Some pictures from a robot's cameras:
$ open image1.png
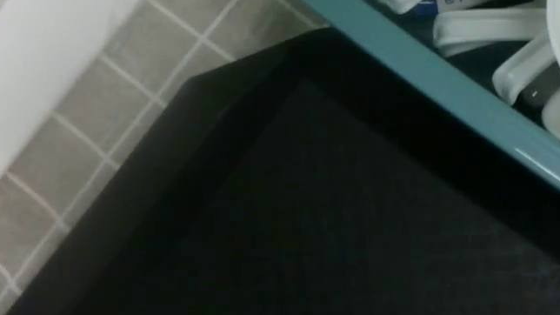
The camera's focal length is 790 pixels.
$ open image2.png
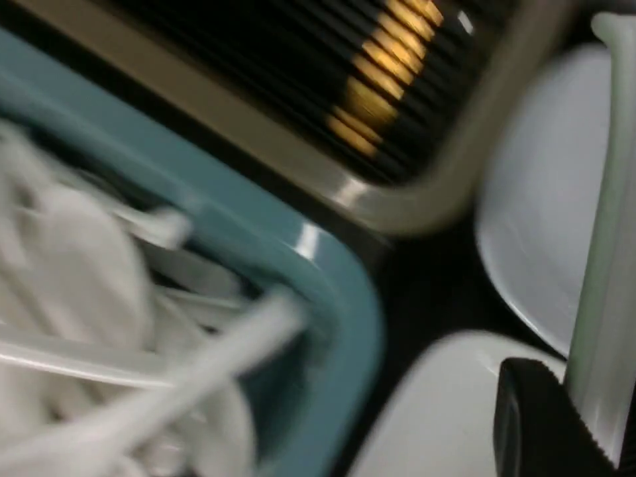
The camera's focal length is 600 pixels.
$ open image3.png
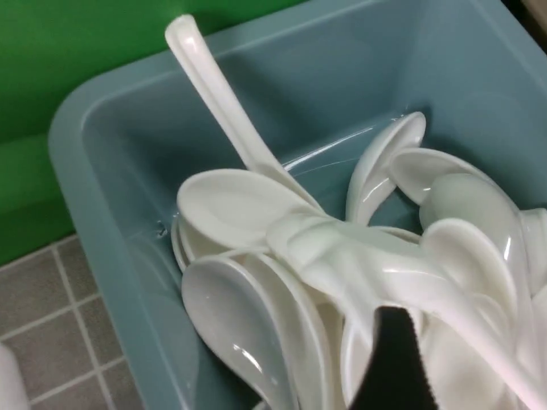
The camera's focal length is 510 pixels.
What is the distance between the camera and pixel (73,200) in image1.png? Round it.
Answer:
0.41 m
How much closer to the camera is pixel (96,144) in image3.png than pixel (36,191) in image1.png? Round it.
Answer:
0.18 m
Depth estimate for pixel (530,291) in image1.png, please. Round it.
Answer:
0.35 m
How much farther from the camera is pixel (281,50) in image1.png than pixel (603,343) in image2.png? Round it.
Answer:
0.29 m
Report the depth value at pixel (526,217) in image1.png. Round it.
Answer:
0.36 m
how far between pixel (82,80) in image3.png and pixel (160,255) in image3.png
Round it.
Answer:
0.08 m
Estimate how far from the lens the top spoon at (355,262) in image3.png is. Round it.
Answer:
0.19 m
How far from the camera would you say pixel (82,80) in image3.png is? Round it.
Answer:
0.23 m
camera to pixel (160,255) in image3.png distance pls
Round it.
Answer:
0.24 m
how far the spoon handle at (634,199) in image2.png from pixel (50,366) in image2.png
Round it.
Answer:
0.19 m
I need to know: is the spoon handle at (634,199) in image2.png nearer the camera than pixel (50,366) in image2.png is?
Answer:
yes
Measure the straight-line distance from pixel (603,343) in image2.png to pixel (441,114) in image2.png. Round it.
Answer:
0.19 m
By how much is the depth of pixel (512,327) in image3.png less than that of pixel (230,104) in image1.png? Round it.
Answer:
0.16 m
